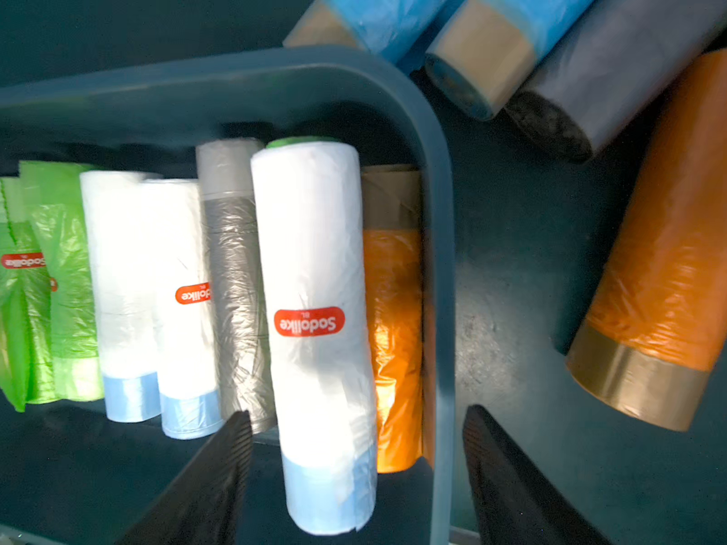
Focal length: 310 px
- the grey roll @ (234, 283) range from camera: 6.7 inches.
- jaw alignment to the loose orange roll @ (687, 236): 5.5 inches right, 1.5 inches up.
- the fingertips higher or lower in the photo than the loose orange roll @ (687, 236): Lower.
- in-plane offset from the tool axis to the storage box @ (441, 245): 1.2 inches right, 1.6 inches up.
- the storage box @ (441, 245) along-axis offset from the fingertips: 1.7 inches.
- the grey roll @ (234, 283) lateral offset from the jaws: 2.6 inches left.
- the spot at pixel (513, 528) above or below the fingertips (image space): Below.
